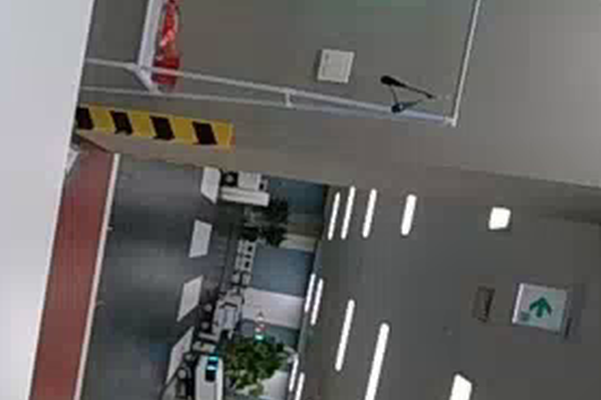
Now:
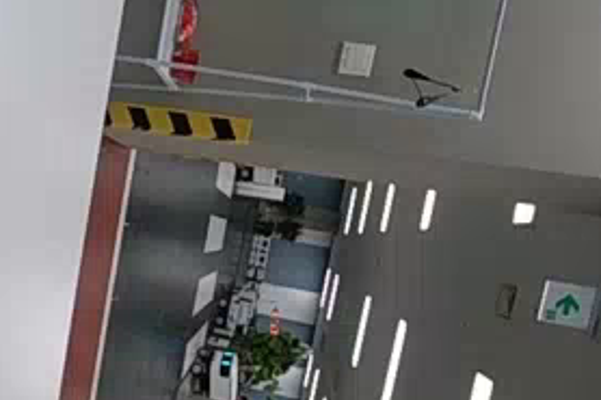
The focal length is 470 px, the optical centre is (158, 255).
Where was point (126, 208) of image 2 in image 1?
[109, 213]
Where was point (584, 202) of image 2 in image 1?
[555, 206]
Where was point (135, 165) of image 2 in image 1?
[118, 169]
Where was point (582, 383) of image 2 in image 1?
[555, 384]
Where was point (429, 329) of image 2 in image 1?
[410, 332]
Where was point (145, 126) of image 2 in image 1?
[128, 130]
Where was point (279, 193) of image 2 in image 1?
[264, 198]
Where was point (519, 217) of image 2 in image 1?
[495, 221]
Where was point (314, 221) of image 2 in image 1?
[298, 226]
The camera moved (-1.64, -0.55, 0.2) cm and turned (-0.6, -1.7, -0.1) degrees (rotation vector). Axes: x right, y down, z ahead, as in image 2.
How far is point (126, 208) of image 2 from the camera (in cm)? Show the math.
In image 1: (109, 213)
Lens distortion: small
With the camera's turn undone = (109, 213) rotated by (0.6, 1.7, 0.1) degrees = (123, 208)
Disparity in x = 123 - 126 = -3 px, too small to triangulate
Depth ≈ 318.2 cm
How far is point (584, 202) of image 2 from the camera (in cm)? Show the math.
In image 1: (555, 206)
Lens distortion: too large to triangulate
Depth ≈ 202.9 cm
